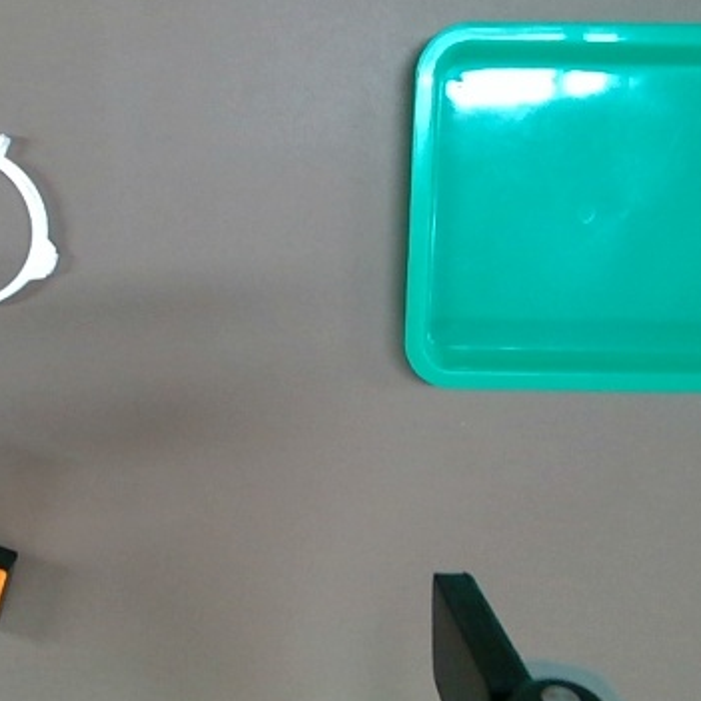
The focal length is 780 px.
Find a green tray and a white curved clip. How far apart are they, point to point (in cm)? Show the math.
Green tray: at (644, 200), depth ≈ 57.8 cm
White curved clip: at (40, 264), depth ≈ 58.7 cm
Difference in the image plane ≈ 45.8 cm
Depth difference = 58.7 - 57.8 = 0.9 cm
Straight-line distance = √(difference in the image plane² + depth difference²) = √(45.8² + 0.9²) = 45.8 cm
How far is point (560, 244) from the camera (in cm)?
58.7
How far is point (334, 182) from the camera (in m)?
0.584
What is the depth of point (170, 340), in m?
0.611
